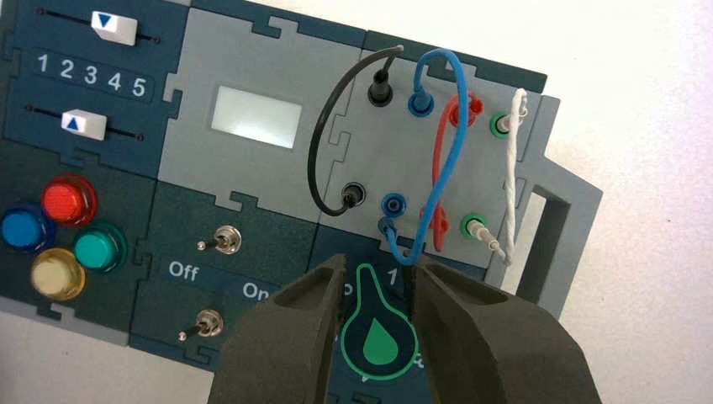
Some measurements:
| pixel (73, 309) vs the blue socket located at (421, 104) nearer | The blue socket located at (421, 104) |
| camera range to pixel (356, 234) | 20.3 centimetres |
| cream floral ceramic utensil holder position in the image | Not in this picture |
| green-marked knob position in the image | (378, 337) |
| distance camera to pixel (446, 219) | 19.7 centimetres |
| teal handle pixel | Not visible |
